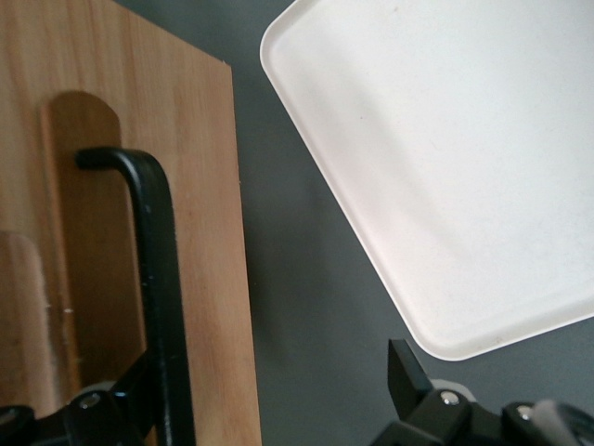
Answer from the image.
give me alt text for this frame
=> Wooden panel with a black handle beside a white tray on a grey surface.
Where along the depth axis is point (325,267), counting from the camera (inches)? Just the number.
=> 15.4
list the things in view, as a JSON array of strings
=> ["wooden panel", "black bar handle", "white tray", "dark grey surface", "black gripper parts with screws"]
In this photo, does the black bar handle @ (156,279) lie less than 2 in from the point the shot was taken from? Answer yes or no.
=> no
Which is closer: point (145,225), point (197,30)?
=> point (145,225)
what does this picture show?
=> A close view of a wooden panel with a black bar handle on the left and a white, round-cornered tray on a dark grey surface on the right, with black gripper parts along the bottom edge.
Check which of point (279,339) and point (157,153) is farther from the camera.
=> point (279,339)
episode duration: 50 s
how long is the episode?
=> 50 s
